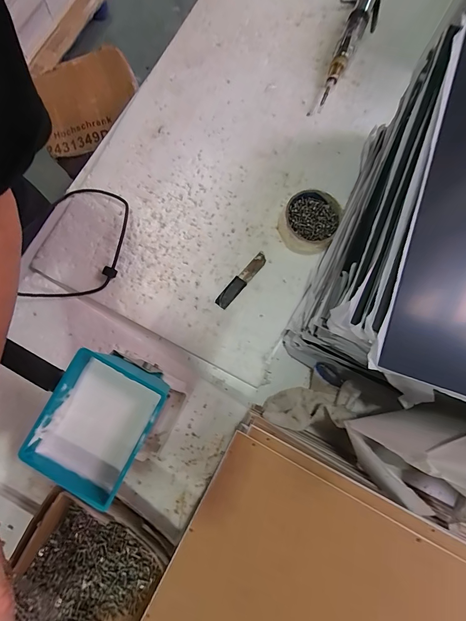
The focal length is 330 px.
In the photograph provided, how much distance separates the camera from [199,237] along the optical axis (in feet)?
1.652

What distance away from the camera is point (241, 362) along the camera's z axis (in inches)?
18.55

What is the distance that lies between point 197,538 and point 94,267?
1.235 ft

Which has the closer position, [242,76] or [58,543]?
[58,543]

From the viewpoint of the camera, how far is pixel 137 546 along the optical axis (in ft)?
1.352

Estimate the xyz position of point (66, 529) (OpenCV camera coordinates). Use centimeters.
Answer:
(-21.4, 27.8, 40.9)

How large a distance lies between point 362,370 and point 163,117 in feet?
1.655

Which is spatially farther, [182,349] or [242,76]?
[242,76]

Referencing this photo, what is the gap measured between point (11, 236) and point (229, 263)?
0.949 feet

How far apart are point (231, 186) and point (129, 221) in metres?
0.173

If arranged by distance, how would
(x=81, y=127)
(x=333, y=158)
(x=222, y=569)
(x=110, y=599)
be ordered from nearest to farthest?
1. (x=222, y=569)
2. (x=110, y=599)
3. (x=333, y=158)
4. (x=81, y=127)

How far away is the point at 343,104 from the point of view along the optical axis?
549mm

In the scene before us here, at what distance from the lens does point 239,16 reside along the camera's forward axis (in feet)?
1.964

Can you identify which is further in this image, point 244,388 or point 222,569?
point 244,388

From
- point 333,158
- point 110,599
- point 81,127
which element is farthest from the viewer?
point 81,127

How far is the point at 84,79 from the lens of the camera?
902mm

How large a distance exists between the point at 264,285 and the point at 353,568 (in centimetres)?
33.1

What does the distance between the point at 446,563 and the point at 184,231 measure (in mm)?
479

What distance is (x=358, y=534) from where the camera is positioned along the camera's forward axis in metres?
0.319

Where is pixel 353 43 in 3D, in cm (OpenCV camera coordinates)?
(20.0, -45.1, 55.2)

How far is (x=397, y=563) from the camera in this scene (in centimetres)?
31.5

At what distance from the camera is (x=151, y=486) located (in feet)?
1.434

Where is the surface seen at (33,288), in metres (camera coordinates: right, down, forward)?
(-0.307, -0.035, 0.474)
